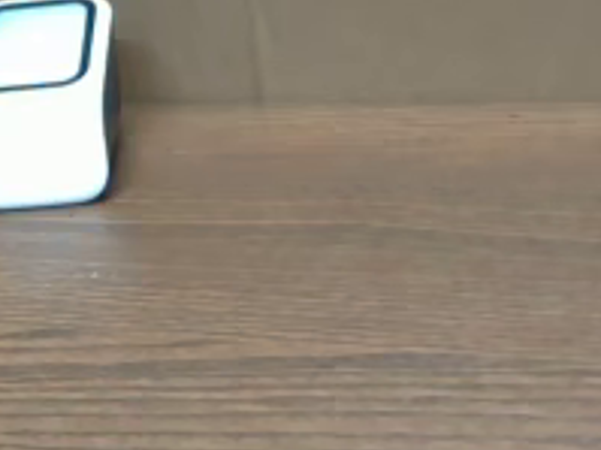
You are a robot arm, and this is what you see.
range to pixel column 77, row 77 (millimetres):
537
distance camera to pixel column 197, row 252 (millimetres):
494
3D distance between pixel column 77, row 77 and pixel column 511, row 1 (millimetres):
262
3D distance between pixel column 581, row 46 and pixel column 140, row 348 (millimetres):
333
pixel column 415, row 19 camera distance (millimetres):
607
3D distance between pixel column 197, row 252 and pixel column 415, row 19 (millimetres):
218
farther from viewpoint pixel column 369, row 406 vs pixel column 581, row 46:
pixel column 581, row 46
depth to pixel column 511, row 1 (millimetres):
589
